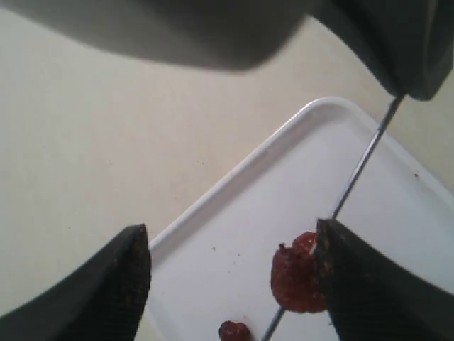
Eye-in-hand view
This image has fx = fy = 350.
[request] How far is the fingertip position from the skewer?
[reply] 19.0 cm
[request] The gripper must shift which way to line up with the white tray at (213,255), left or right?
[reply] Left
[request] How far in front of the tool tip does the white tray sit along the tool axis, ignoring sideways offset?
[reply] 15.7 cm
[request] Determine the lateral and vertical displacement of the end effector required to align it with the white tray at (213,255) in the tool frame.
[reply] 1.2 cm left, 11.9 cm down
